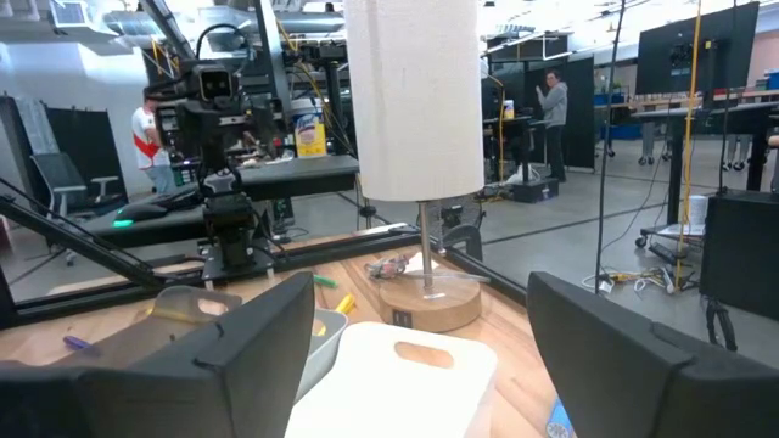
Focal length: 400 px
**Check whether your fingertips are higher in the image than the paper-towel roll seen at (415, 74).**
No.

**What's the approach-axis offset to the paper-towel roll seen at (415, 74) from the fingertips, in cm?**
About 32.7 centimetres.

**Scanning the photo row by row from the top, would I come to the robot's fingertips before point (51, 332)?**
Yes.

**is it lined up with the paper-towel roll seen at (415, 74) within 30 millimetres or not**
no

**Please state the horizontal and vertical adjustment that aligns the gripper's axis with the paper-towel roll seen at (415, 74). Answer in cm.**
1.9 centimetres to the right / 5.6 centimetres up.

